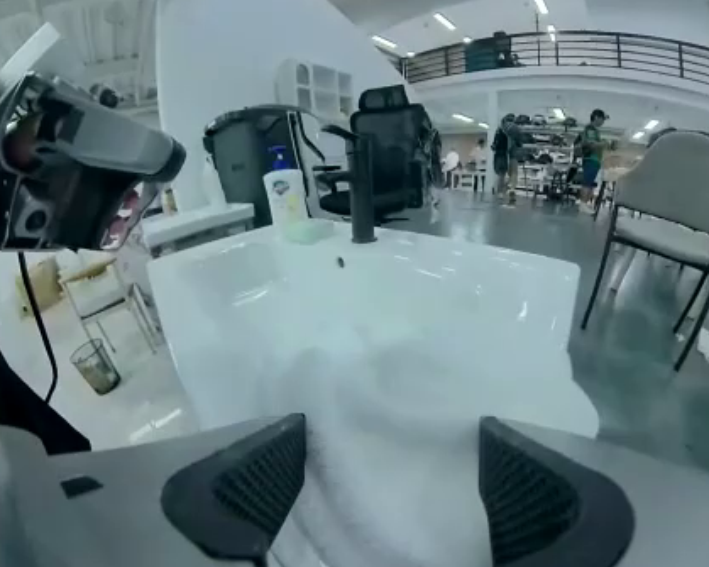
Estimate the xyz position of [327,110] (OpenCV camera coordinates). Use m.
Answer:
(-0.377, -2.188, 2.912)

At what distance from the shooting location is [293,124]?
1495 mm

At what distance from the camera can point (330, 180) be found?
38.3 cm

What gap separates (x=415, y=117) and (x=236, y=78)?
1989mm

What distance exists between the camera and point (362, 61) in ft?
10.237

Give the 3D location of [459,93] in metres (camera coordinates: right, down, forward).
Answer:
(2.286, -4.359, 4.762)

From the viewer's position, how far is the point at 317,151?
1702 mm

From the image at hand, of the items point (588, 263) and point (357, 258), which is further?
point (588, 263)

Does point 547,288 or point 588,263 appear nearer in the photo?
point 547,288

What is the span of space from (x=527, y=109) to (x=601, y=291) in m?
5.395

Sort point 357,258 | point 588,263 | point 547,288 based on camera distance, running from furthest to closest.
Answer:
point 588,263, point 357,258, point 547,288

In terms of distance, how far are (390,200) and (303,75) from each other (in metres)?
2.417

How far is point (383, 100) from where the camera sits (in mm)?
1512

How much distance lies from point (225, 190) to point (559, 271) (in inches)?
73.48

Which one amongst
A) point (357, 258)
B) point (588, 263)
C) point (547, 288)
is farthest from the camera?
point (588, 263)

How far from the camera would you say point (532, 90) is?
390.4cm

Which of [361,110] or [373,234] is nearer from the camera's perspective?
[373,234]

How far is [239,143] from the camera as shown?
141.0 cm

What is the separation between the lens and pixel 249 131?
4.454 ft

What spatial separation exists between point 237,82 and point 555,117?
5.808 metres

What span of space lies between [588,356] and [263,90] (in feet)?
11.248

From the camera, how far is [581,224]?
252.9 cm

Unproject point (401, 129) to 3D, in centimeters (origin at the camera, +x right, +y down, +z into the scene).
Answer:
(28.7, -99.2, 148.2)
